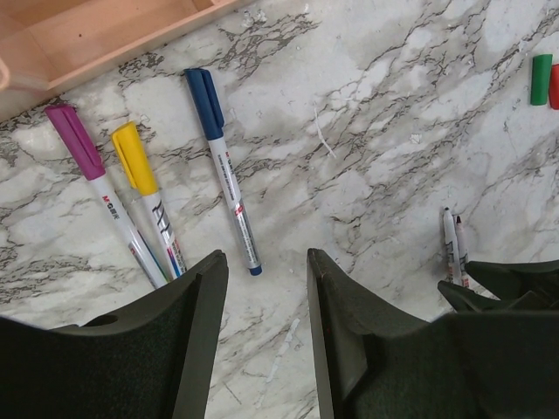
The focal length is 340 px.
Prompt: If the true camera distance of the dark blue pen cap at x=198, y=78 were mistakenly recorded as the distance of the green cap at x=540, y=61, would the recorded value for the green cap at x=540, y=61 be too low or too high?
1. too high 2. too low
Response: 2.

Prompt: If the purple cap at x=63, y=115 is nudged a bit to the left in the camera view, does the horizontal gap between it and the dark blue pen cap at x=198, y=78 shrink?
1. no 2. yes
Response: 1.

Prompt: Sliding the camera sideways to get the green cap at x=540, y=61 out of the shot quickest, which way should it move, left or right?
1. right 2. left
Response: 2.

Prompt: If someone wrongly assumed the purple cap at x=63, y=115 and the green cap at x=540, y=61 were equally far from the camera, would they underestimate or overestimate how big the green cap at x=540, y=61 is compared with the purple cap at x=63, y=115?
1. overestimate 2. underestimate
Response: 2.

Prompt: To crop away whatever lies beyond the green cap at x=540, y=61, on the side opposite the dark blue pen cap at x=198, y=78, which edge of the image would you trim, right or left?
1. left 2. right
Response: 2.

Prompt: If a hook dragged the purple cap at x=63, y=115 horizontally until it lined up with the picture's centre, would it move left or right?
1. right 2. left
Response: 1.

